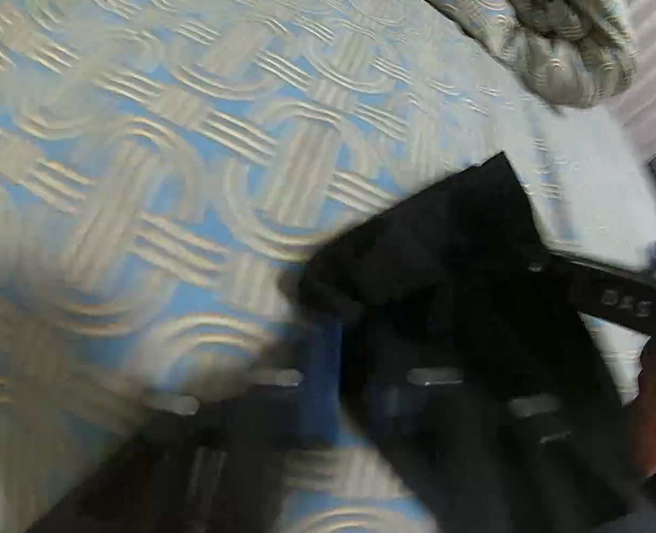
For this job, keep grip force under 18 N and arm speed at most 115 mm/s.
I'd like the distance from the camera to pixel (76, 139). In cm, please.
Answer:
Somewhere near 10.0 cm.
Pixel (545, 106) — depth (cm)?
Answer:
36.1 cm.
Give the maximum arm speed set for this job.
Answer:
115 mm/s
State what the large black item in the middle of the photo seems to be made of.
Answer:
It seems to be made of soft, dark cloth.
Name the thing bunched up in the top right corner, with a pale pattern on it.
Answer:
bunched-up patterned fabric
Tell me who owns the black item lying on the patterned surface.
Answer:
Can't tell from the photo
